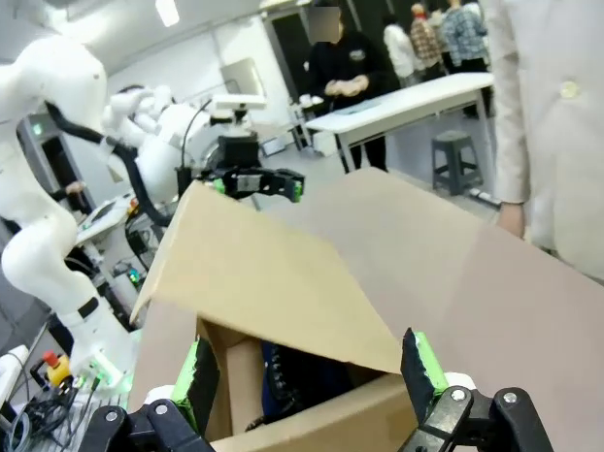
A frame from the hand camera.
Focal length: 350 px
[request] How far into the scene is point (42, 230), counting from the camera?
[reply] 55.6 centimetres
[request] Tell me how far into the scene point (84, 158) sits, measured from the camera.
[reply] 466.4 centimetres
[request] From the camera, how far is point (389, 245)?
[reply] 54.7 centimetres
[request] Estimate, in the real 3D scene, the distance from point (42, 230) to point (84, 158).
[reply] 508.9 centimetres
